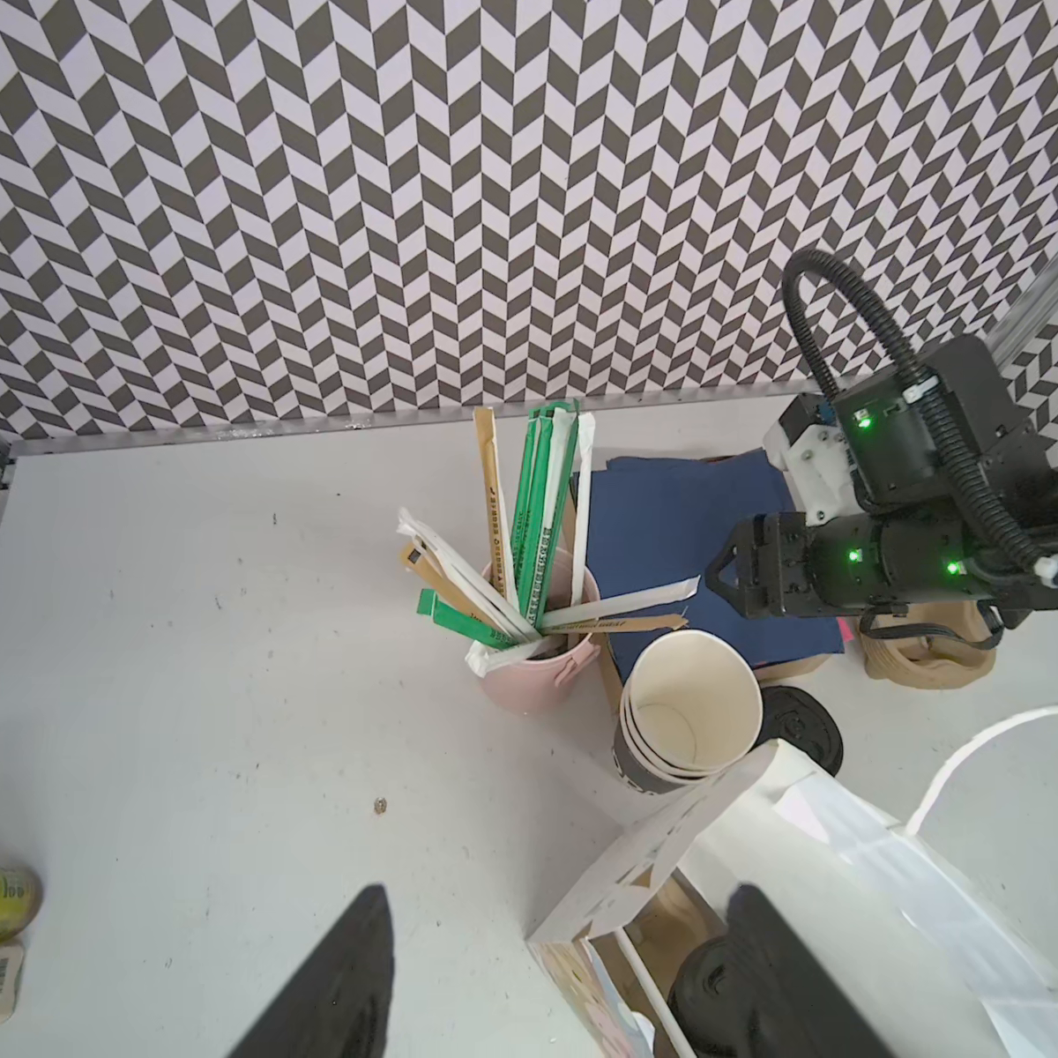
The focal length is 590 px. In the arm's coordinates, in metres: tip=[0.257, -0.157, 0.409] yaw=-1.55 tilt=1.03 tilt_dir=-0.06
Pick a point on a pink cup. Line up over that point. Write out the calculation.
Pink cup: at (526, 689)
Where the gripper would land: (466, 953)
Offset right in the image ≈ 0.039 m
Offset up in the image ≈ 0.167 m
Image right, in the arm's axes = (cos(yaw), sin(yaw)) = (cos(-1.55), sin(-1.55)) = (0.021, -1.000)
Image up, in the arm's axes = (-sin(yaw), cos(yaw)) = (1.000, 0.021)
Move = offset right * image right + offset up * image up = 0.039 * (0.021, -1.000) + 0.167 * (1.000, 0.021) = (0.168, -0.035) m
Goal = tip + move = (0.257, -0.157) + (0.168, -0.035) = (0.425, -0.192) m
Distance to move = sqrt(0.168^2 + (-0.035)^2) = 0.172 m
Lined up before the move (within 0.02 m)? 0.172 >= 0.02, so no
